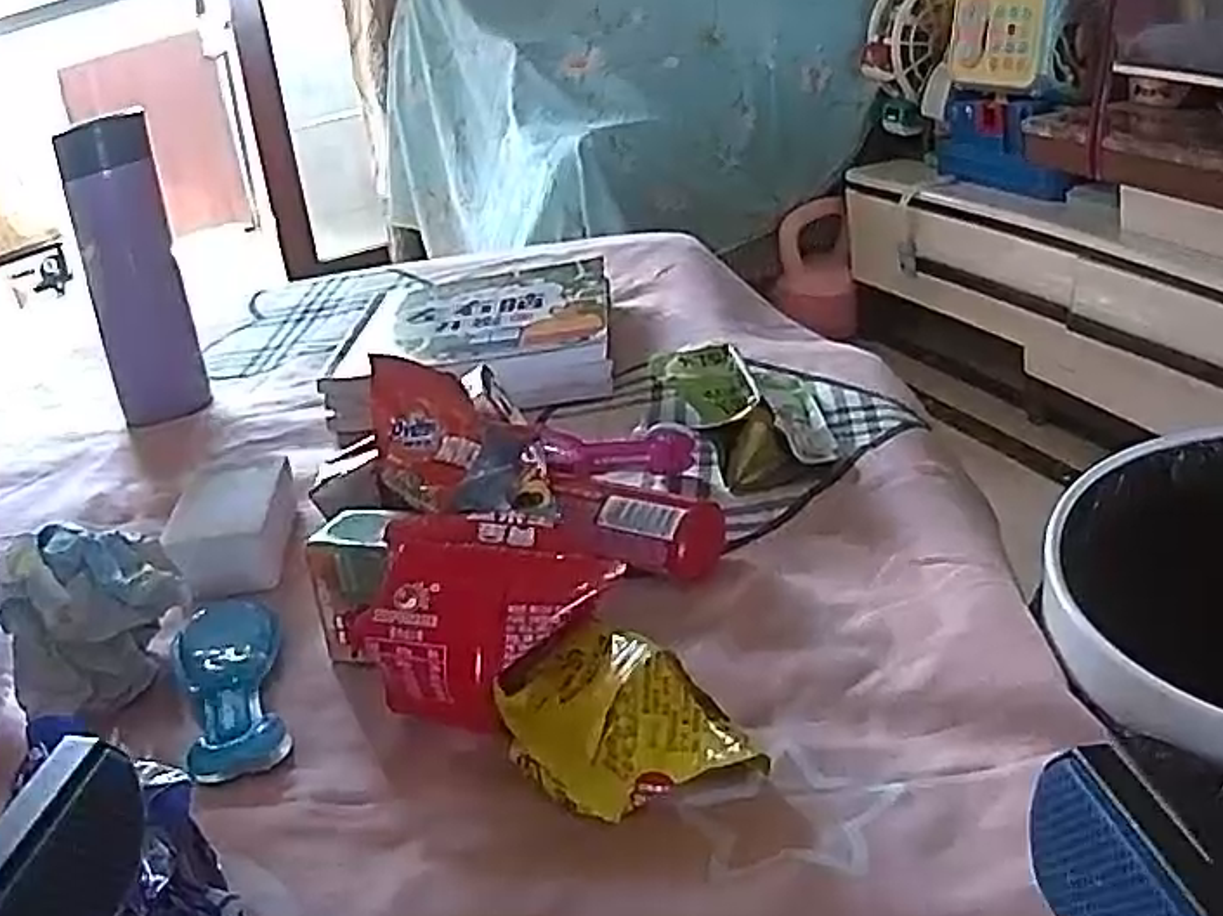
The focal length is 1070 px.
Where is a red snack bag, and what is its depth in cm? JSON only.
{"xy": [474, 592], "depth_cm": 31.3}
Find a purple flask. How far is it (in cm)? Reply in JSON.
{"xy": [108, 176], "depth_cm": 59.4}
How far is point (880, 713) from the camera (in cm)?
30.4
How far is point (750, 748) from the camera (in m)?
0.287
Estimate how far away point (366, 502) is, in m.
0.410
